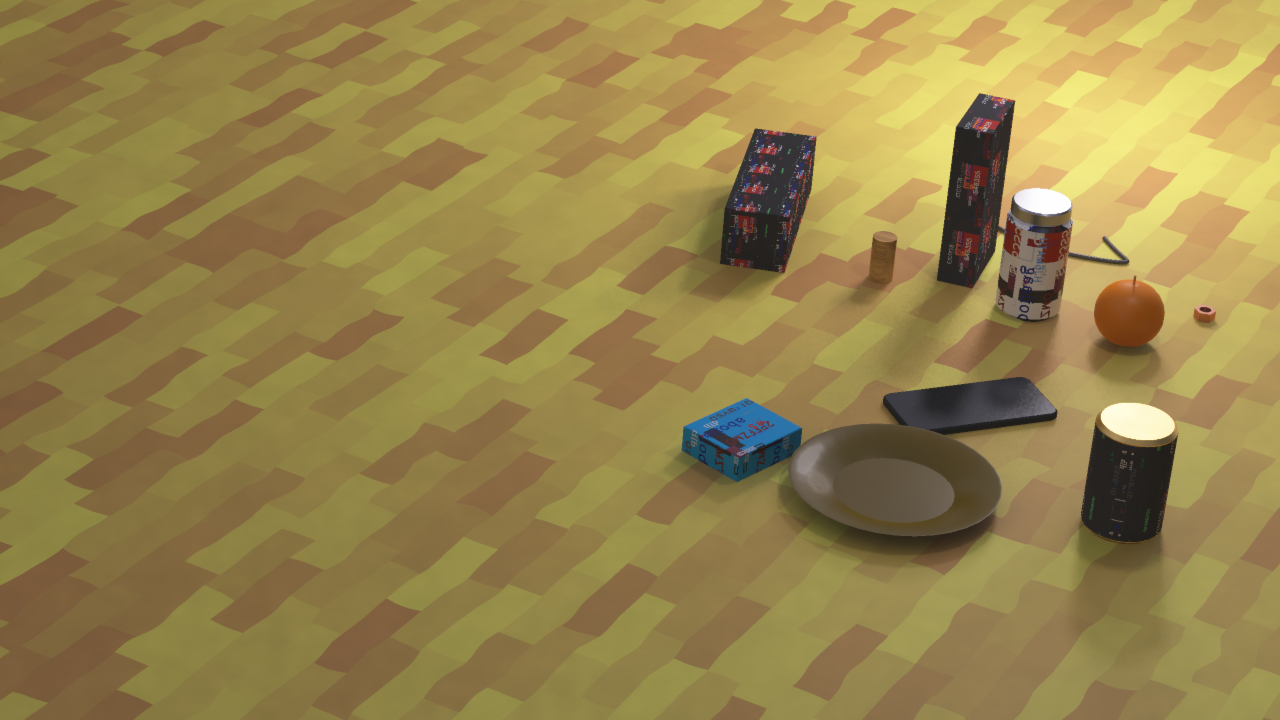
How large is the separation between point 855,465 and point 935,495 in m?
0.085

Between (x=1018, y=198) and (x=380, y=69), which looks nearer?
(x=1018, y=198)

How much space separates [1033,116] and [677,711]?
130.3 cm

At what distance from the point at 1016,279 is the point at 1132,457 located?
0.428 m

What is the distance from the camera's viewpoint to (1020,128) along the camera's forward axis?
344.0 cm

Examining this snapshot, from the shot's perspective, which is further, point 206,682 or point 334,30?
point 334,30

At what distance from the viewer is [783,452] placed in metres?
2.740

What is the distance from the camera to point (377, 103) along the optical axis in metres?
3.391

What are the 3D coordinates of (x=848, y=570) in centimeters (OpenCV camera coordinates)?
(18.4, 18.6, 258.7)

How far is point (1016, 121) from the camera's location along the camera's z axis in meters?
3.457

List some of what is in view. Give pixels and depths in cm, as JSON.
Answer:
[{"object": "box", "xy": [768, 200], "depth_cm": 307.8}]

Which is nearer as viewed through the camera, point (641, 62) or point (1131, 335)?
point (1131, 335)

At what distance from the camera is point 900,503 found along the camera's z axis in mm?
2683

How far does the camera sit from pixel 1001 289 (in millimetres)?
3017

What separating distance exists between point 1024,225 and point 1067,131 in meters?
0.504

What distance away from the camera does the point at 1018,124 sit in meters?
3.449

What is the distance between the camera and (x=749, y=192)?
3.092 m

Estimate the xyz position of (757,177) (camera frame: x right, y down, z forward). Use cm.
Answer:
(12.5, -19.5, 312.5)
